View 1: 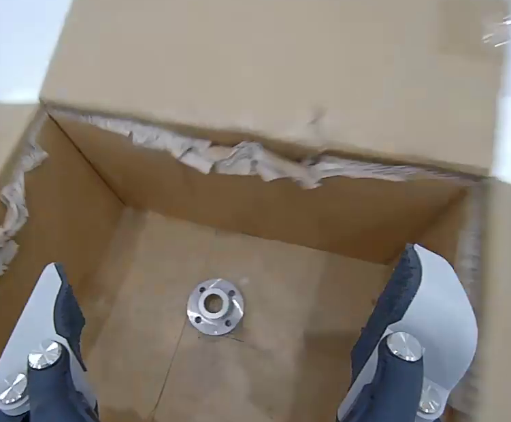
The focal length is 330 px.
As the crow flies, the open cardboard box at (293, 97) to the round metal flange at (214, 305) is 20 centimetres.
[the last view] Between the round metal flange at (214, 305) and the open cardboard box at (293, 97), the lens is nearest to the open cardboard box.
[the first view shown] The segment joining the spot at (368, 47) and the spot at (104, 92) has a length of 18 centimetres.
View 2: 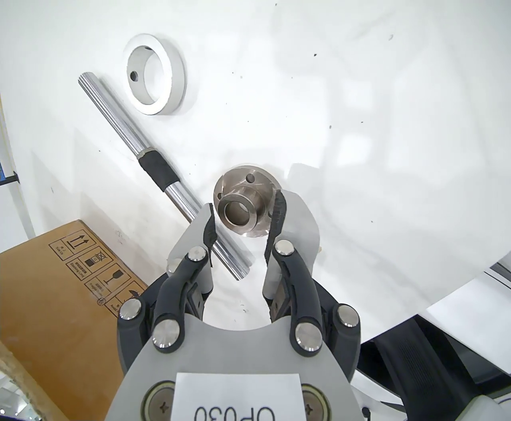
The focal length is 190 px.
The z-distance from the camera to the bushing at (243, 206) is 13 centimetres.
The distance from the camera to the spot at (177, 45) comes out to 13 centimetres.
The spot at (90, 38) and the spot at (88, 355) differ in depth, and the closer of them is the spot at (90, 38).
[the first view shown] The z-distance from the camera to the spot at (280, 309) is 32 centimetres.
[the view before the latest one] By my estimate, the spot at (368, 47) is 21 centimetres from the camera.
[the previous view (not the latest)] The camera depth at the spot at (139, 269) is 35 centimetres.
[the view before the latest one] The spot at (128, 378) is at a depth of 30 centimetres.
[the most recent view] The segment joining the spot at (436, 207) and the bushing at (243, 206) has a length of 11 centimetres.
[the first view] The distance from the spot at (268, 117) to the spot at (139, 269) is 23 centimetres.
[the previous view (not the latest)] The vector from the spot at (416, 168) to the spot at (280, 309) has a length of 19 centimetres.
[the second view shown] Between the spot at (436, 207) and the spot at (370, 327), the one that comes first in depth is the spot at (436, 207).
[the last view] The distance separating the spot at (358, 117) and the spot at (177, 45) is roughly 13 centimetres.
